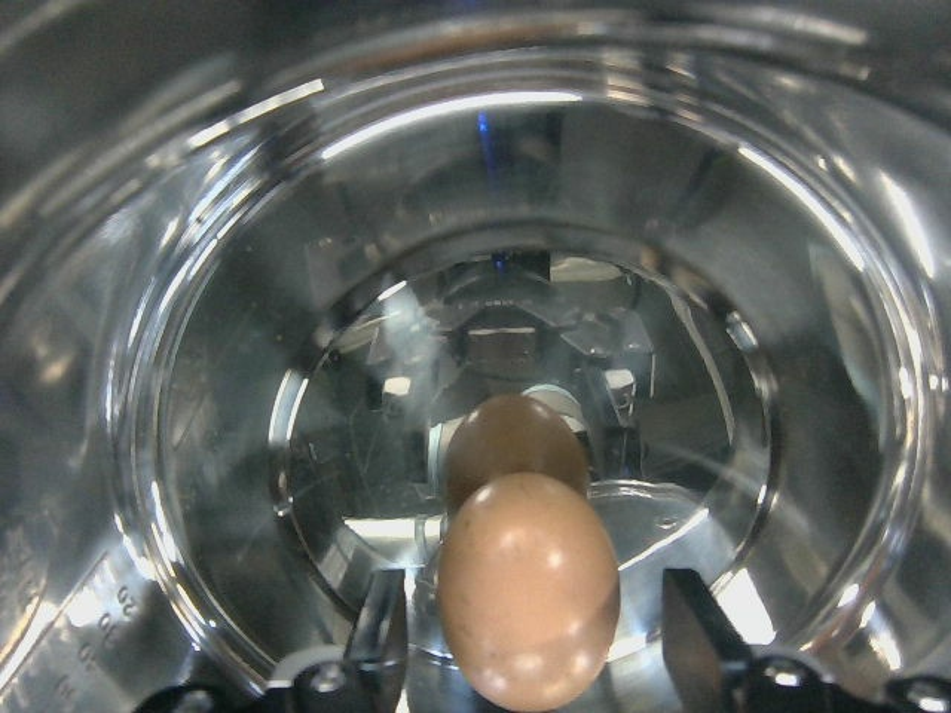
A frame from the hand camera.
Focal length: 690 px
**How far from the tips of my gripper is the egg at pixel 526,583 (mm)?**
Roughly 31 mm.

